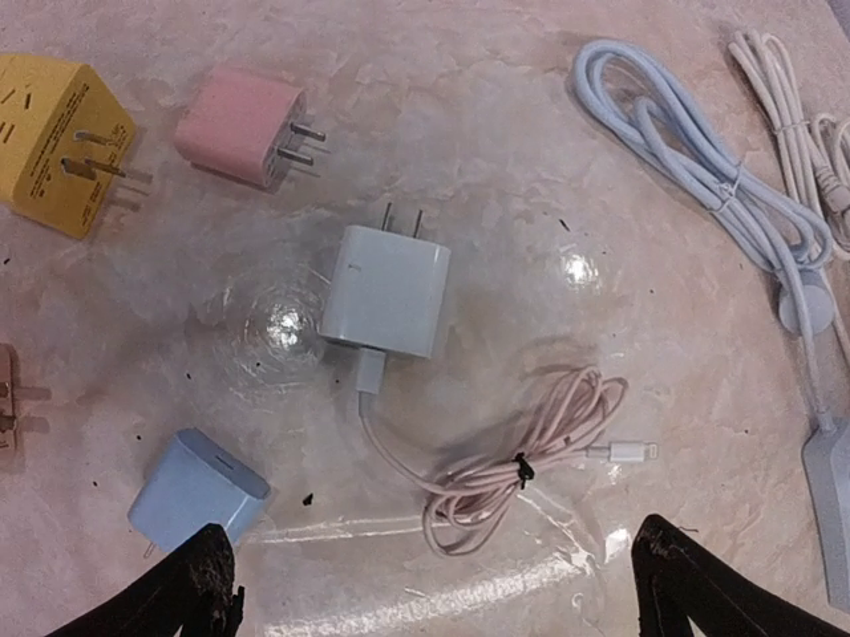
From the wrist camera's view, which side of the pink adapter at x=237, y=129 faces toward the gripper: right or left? right
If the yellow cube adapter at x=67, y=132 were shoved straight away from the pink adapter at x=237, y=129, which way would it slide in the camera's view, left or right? left
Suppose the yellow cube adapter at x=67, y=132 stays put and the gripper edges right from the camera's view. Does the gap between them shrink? no
